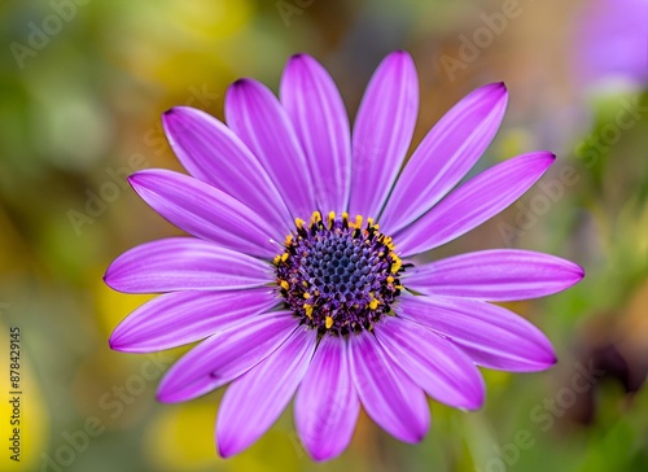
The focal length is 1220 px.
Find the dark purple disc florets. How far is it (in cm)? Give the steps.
Position in the image: (338, 274)
Edges: (277, 256), (399, 292)
Apparent span = sqrt((399 - 277)^2 + (292 - 256)^2) = 127 px
Real span ≈ 1.7 cm
Depth = focal length * real span / apparent span = 1220 * 1.7 / 127 = 16.3 cm
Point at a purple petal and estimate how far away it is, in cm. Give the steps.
Position in the image: (495, 275)
Edges: (407, 279), (583, 272)
Apparent span = sqrt((583 - 407)^2 + (279 - 272)^2) = 176 px
Real span ≈ 2.1 cm
Depth = focal length * real span / apparent span = 1220 * 2.1 / 176 = 14.6 cm
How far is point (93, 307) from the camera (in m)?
0.243
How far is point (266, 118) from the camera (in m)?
0.152
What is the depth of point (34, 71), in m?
0.234
